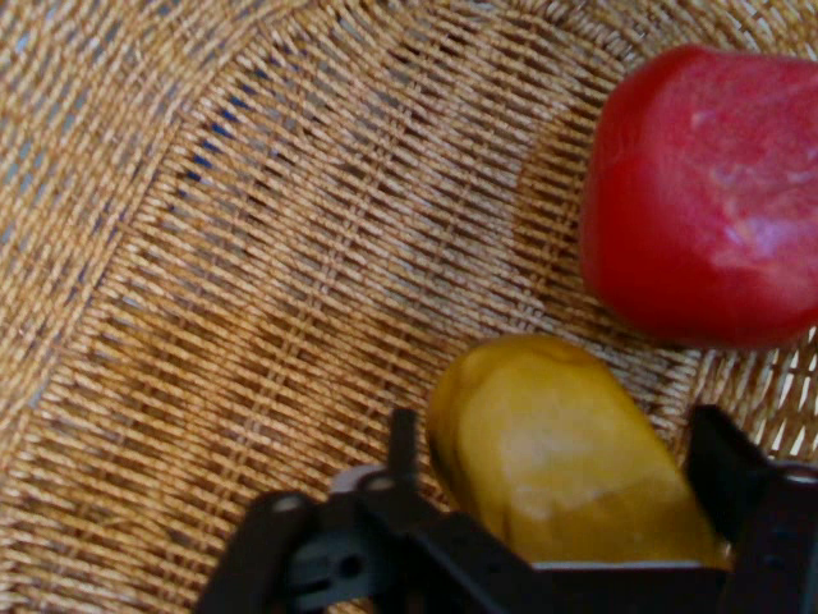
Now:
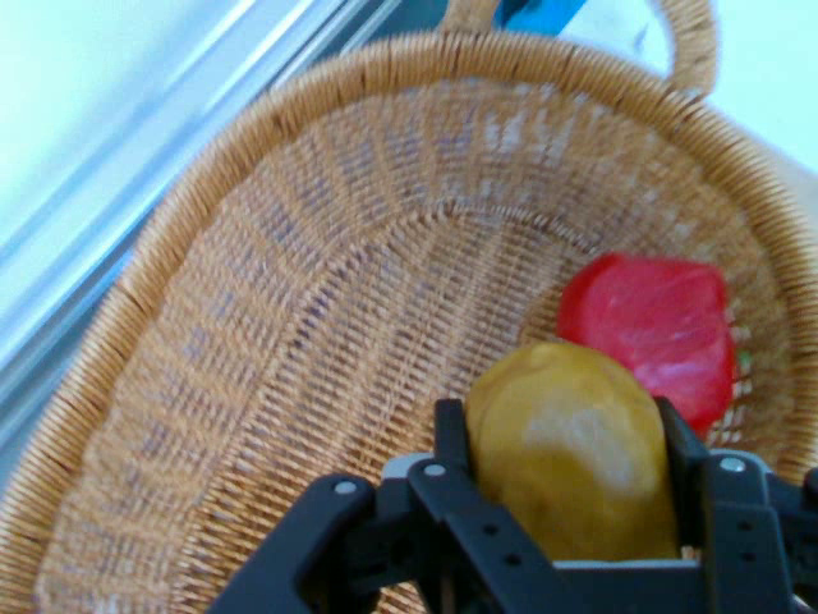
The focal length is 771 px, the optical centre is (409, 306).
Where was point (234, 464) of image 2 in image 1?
[94, 352]
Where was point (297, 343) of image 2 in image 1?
[190, 175]
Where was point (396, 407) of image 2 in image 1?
[338, 275]
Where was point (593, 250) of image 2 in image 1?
[631, 56]
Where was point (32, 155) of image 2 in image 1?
out of view
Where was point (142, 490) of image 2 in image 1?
out of view
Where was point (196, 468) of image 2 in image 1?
[32, 356]
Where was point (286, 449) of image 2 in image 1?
[174, 331]
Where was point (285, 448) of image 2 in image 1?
[172, 330]
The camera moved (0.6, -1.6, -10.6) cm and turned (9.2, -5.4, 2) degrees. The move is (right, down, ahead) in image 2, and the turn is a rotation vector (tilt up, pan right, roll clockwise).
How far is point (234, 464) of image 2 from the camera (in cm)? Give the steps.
In image 1: (94, 352)
Lens distortion: small
Without the rotation = (94, 352) rotated by (-9.2, 5.4, -2) degrees = (174, 485)
Disparity in x = 174 - 234 = -60 px
Pixels from centre = 174 - 409 = -235 px
Depth = (focal length · move right - pixels from centre · move ahead) / disparity = (771 · 0.6 - (-235) · (-10.6)) / (-60) = (462.6 - 2491) / (-60) = -2028.4 / (-60) = 33.8 cm
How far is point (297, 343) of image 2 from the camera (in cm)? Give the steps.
In image 1: (190, 175)
Lens distortion: small
Without the rotation = (190, 175) rotated by (-9.2, 5.4, -2) degrees = (267, 308)
Disparity in y = 308 - 343 = -35 px
Pixels from centre = 308 - 306 = 2 px
Depth = (focal length · move down - pixels from centre · move ahead) / disparity = (771 · (-1.6) - 2 · (-10.6)) / (-35) = (-1233.6 - (-21.2)) / (-35) = -1212.4 / (-35) = 34.6 cm
